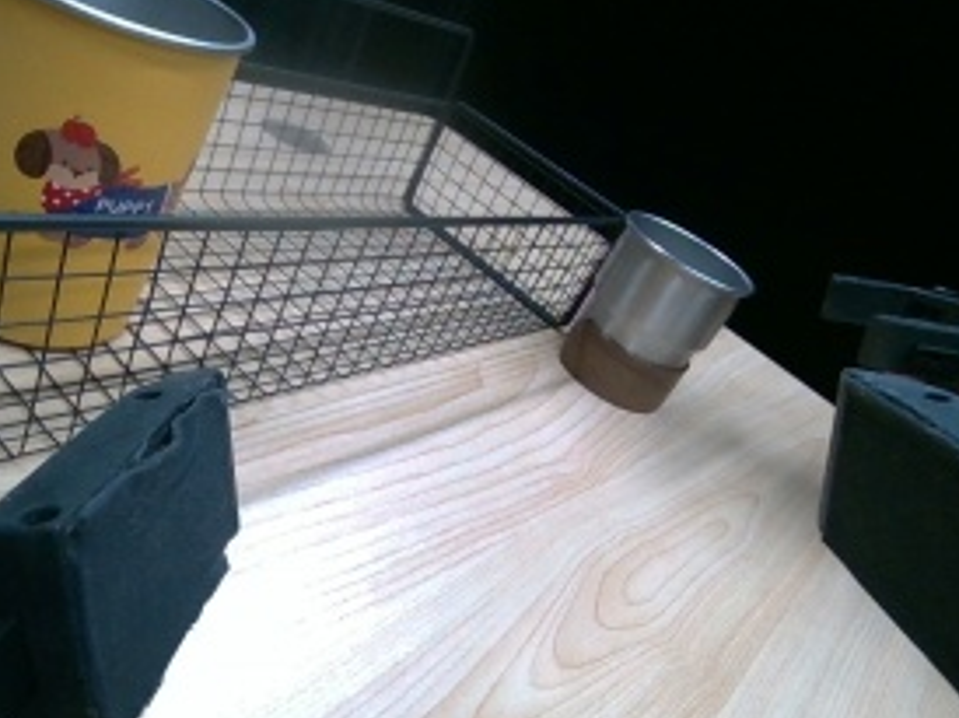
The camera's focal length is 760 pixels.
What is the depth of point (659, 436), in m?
0.404
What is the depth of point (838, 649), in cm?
31.8
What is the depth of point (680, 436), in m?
0.416
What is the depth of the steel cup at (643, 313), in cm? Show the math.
Real size ~ 6.6 cm
Endpoints: (592, 283), (700, 347)
Size in the image = sqrt((700 - 592)**2 + (347 - 283)**2) = 126 px
Distance from the camera = focal length * real size / size in the image = 760 * 6.6 / 126 = 39.8 cm
